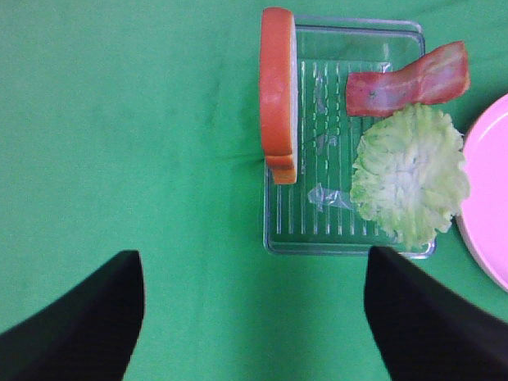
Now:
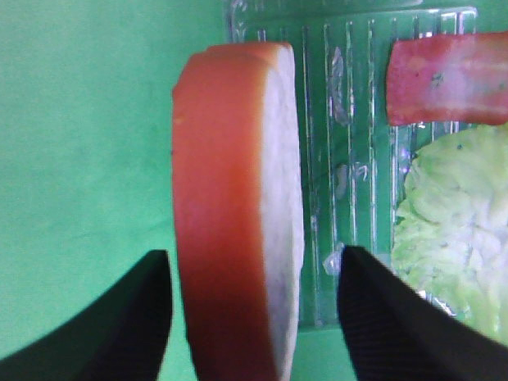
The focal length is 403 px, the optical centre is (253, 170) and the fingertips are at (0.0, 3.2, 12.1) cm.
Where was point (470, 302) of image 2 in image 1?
[400, 223]
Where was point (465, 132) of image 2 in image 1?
[388, 118]
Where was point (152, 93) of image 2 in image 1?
[218, 86]
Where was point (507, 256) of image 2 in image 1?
[415, 180]
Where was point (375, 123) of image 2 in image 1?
[340, 115]
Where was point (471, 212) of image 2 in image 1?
[395, 164]
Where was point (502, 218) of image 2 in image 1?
[410, 159]
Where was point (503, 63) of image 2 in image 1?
[403, 83]
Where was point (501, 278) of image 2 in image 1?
[414, 195]
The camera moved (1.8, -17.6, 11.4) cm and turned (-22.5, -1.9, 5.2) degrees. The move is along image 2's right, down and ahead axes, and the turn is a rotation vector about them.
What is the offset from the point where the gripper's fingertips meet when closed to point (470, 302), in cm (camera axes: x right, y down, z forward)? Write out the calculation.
Match in image 1: (400, 223)
Lens distortion: small
Without the rotation = (400, 223) rotated by (22.5, 1.9, -5.2) degrees = (418, 47)
Shift in y = 47 - 302 = -255 px
Pixels from centre = 47 - 170 = -123 px
Depth = (focal length * move down - pixels from centre * move ahead) / shift = (403 * (-17.6) - (-123) * 11.4) / (-255) = (-7092.8 - (-1402.2)) / (-255) = -5690.6 / (-255) = 22.3 cm
Right of the camera = (x - centre x) * depth / focal length = (470 - 253) * 22.3 / 403 = 12.0 cm
Down from the camera = (y - centre y) * depth / focal length = (302 - 170) * 22.3 / 403 = 7.3 cm
Offset = (right, down, depth) - fingertips = (12.0, 7.3, 22.3) - (0.0, 3.2, 12.1) = (12.0, 4.1, 10.2) cm
Would the fingertips close on that exact spot? no
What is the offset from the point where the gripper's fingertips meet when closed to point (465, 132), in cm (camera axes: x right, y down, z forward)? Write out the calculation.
Match in image 1: (388, 118)
Lens distortion: small
Without the rotation = (388, 118) rotated by (22.5, 1.9, -5.2) degrees = (411, -79)
Shift in y = -79 - 132 = -211 px
Pixels from centre = -79 - 170 = -249 px
Depth = (focal length * move down - pixels from centre * move ahead) / shift = (403 * (-17.6) - (-249) * 11.4) / (-211) = (-7092.8 - (-2838.6)) / (-211) = -4254.2 / (-211) = 20.2 cm
Right of the camera = (x - centre x) * depth / focal length = (465 - 253) * 20.2 / 403 = 10.6 cm
Down from the camera = (y - centre y) * depth / focal length = (132 - 170) * 20.2 / 403 = -1.9 cm
Offset = (right, down, depth) - fingertips = (10.6, -1.9, 20.2) - (0.0, 3.2, 12.1) = (10.6, -5.1, 8.1) cm
Would the fingertips close on that exact spot? no
